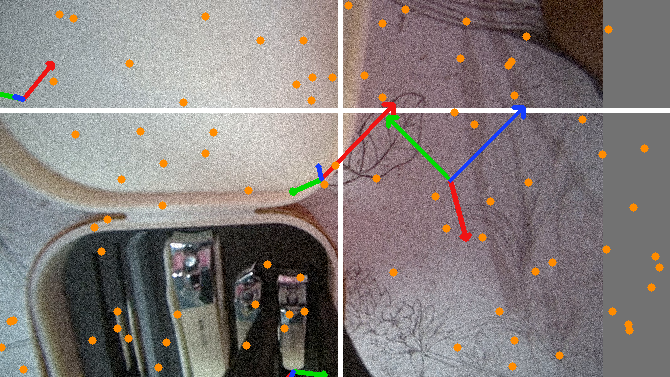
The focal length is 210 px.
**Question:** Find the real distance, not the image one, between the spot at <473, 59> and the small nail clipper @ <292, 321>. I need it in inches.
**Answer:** 5.2 inches

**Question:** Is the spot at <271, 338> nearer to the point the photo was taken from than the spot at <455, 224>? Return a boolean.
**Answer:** True

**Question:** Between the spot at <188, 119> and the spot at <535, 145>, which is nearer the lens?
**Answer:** The spot at <188, 119>

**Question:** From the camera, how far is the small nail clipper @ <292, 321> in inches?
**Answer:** 3.3 inches

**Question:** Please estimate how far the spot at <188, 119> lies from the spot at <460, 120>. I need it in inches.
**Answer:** 4.6 inches

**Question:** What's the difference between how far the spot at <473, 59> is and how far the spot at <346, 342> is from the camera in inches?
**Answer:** 1.1 inches

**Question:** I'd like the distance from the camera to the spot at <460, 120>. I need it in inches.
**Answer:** 3.9 inches

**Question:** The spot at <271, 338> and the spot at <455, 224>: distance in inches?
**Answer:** 4.1 inches

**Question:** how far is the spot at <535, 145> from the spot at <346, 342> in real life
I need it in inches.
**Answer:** 5.3 inches

